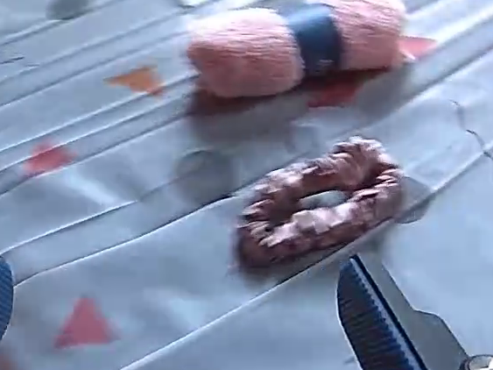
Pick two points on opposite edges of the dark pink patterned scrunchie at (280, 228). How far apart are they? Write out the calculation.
True size: about 4.1 cm
Edges: (297, 164), (333, 248)
Apparent size = sqrt((333 - 297)^2 + (248 - 164)^2) = 91 px
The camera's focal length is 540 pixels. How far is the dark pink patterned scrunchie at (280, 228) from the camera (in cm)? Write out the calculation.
Distance = focal length * true size / apparent size = 540 * 4.1 / 91 = 24.3 cm
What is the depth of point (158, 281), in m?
0.233
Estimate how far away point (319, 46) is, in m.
0.273
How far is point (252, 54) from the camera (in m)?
0.270
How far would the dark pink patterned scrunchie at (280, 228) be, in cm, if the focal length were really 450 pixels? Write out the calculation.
Distance = focal length * true size / apparent size = 450 * 4.1 / 91 = 20.3 cm
